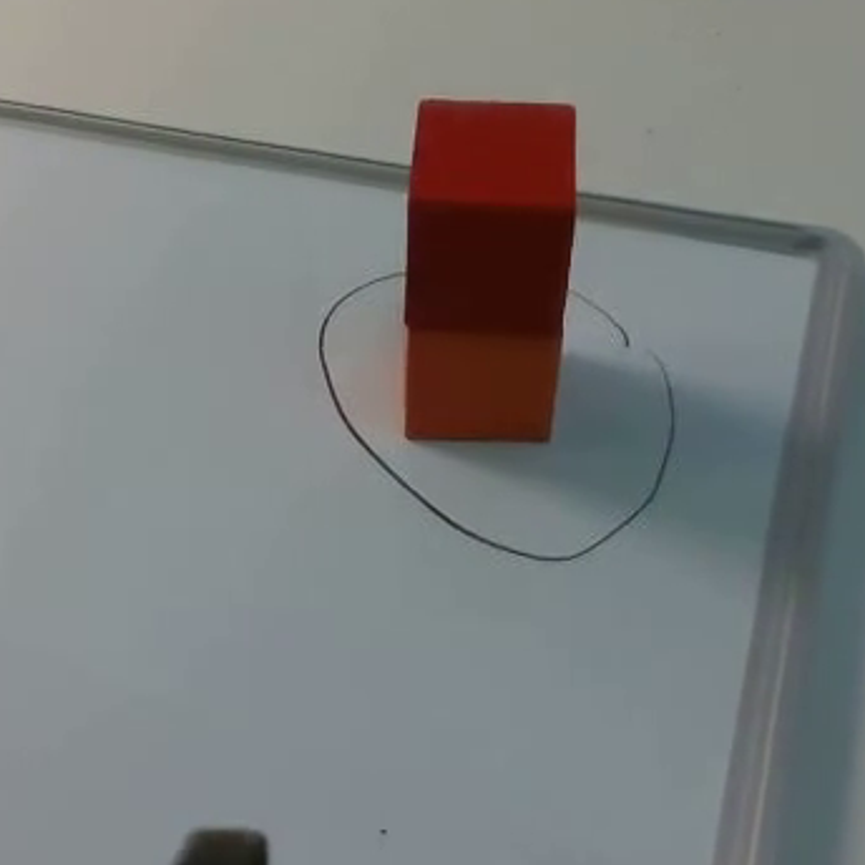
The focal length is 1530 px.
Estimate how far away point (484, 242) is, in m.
0.442
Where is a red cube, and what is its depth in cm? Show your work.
Location: (494, 162)
Edges: (488, 330), (494, 104)
Size in pixels = sqrt((494 - 488)^2 + (330 - 104)^2) = 226 px
Physical size ≈ 6.7 cm
Depth = focal length * physical size / size in pixels = 1530 * 6.7 / 226 = 45.4 cm
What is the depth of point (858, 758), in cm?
43.5
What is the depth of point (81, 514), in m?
0.499
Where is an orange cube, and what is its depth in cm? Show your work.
Location: (476, 385)
Edges: (405, 383), (553, 388)
Size in pixels = sqrt((553 - 405)^2 + (388 - 383)^2) = 148 px
Physical size ≈ 4.7 cm
Depth = focal length * physical size / size in pixels = 1530 * 4.7 / 148 = 48.6 cm
